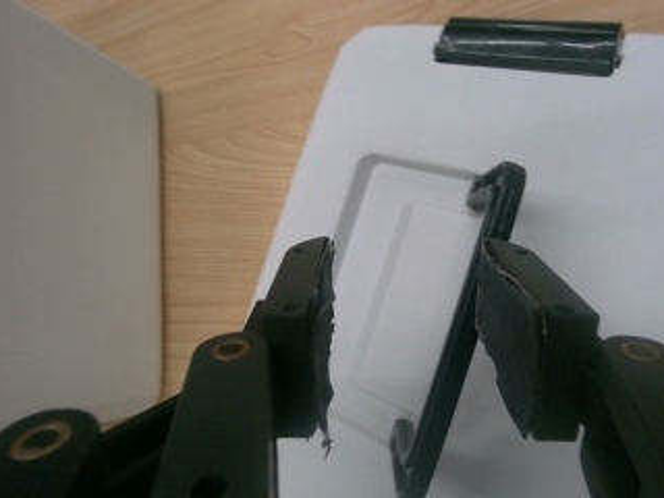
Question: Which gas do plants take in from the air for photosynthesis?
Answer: Carbon dioxide

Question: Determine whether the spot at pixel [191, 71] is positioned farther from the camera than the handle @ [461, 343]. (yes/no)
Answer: Yes

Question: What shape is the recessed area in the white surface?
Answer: It is a rectangle with rounded corners.

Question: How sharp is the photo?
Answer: Slightly soft and grainy

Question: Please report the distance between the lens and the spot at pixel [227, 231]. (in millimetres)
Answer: 270 millimetres

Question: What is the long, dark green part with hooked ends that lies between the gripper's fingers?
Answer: It is a handle.

